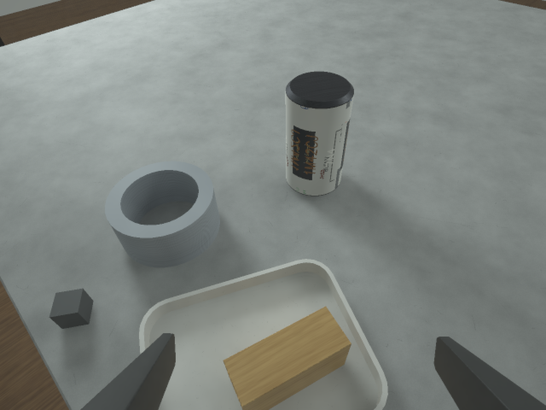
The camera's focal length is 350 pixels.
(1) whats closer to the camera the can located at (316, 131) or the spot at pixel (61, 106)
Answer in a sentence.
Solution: Comparing the can located at (316, 131) and the spot at pixel (61, 106), the smaller distance from the camera belongs to the can located at (316, 131).
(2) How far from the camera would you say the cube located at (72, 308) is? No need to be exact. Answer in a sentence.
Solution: The camera sees the cube located at (72, 308) at a depth of 293 millimeters.
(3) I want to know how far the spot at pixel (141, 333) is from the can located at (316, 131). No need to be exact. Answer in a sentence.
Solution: The distance separating the spot at pixel (141, 333) and the can located at (316, 131) is roughly 235 millimeters.
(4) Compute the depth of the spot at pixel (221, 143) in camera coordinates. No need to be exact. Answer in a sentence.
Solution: The spot at pixel (221, 143) appears at a camera distance of 479 millimeters.
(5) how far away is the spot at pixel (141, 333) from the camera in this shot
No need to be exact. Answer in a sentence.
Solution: From the look of it, the spot at pixel (141, 333) is 281 millimeters from the camera.
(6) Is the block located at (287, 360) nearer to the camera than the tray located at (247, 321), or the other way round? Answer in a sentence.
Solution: Depth-wise, of the tray located at (247, 321) and the block located at (287, 360), the nearer is the block.
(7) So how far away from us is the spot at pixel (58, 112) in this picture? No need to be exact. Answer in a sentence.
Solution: The camera sees the spot at pixel (58, 112) at a depth of 545 millimeters.
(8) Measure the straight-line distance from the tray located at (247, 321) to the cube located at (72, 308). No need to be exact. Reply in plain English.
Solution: Straight-line distance, the tray located at (247, 321) to the cube located at (72, 308): 147 millimeters.
